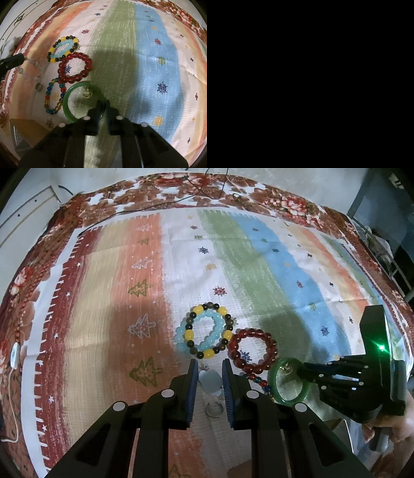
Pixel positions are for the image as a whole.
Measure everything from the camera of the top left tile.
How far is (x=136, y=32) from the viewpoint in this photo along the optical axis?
0.521 ft

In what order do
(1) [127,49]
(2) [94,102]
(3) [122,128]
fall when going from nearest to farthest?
(3) [122,128]
(2) [94,102]
(1) [127,49]

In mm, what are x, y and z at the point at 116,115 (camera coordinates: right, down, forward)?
(15, 37, 84)

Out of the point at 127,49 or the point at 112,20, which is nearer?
the point at 127,49

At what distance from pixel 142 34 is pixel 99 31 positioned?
4.26 inches

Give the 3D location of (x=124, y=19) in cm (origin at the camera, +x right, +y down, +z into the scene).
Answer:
(6.5, -20.1, 18.1)

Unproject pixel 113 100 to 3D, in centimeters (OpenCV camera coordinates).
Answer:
(1.6, 2.5, 12.1)

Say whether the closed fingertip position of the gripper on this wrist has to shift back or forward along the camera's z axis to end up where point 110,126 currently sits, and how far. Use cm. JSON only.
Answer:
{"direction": "back", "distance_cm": 5.9}

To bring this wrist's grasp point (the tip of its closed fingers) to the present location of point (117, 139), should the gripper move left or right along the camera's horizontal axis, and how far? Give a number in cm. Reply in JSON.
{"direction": "right", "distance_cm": 2.0}

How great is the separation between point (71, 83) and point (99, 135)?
0.101 m

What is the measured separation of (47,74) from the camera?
0.150 m

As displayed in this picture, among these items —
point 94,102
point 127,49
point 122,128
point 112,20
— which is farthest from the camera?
point 112,20

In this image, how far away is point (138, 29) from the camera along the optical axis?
6.37 inches

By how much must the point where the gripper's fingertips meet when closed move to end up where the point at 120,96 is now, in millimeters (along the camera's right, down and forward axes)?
(25, -15, -8)

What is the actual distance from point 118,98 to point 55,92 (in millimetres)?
119

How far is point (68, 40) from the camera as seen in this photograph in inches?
6.68

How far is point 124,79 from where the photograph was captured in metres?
0.129

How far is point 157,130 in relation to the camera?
94 millimetres

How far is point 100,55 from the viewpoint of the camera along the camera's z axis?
0.148 meters

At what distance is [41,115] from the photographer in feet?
0.400

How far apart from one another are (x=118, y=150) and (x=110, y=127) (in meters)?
0.072

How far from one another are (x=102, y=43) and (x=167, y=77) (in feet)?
0.501

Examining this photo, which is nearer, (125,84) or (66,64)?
(125,84)

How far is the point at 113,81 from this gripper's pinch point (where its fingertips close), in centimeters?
4.2

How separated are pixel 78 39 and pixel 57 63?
0.077m

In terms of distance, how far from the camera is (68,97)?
5.12 inches

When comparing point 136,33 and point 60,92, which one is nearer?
point 60,92
